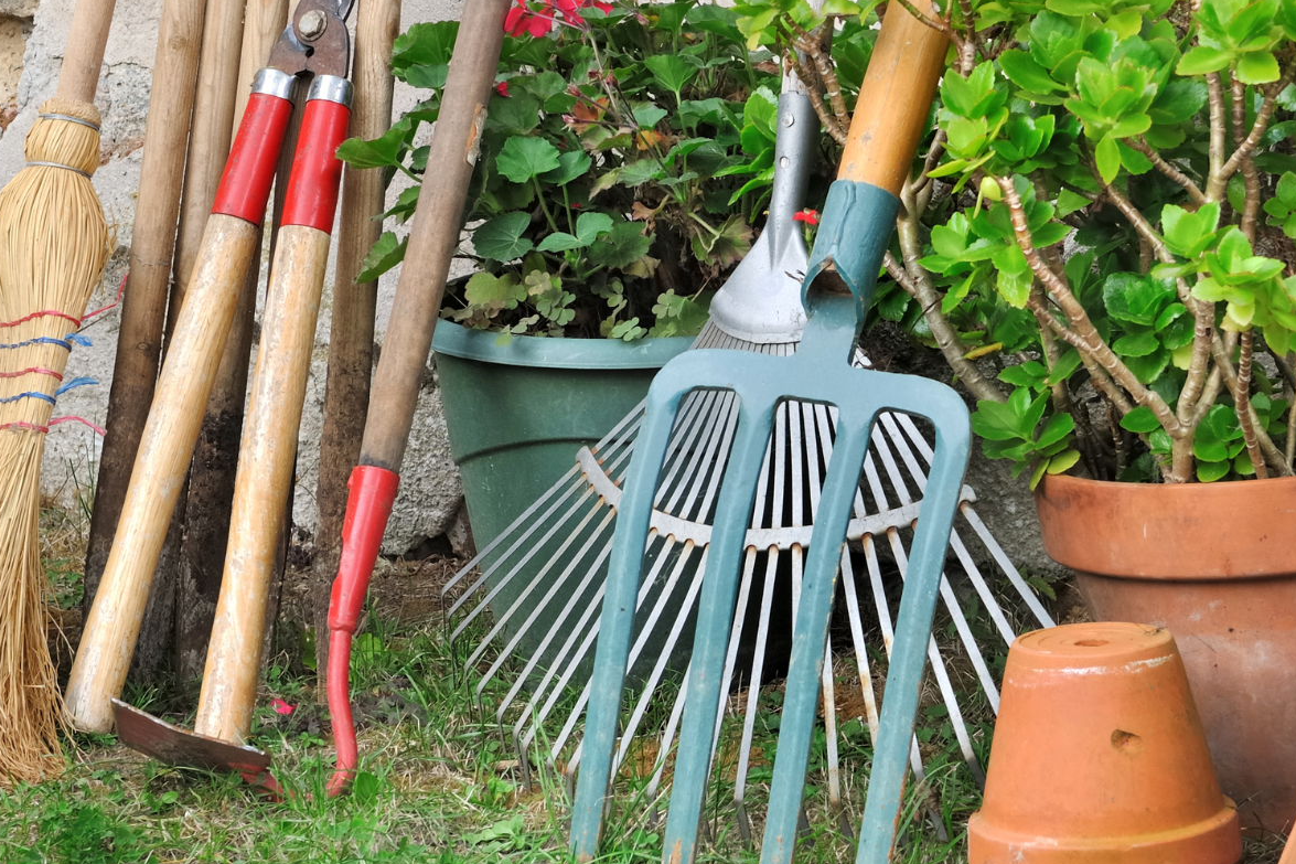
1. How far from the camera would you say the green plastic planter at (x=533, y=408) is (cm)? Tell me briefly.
Approximately 136 cm.
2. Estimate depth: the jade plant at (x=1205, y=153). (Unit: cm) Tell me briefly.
Close to 117 cm.
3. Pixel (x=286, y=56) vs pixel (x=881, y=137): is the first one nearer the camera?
nope
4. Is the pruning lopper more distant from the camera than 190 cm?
nope
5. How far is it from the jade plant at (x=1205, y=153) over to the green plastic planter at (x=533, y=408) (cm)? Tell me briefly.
I'd say 50 cm.
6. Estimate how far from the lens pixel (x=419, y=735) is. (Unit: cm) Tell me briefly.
Around 128 cm.
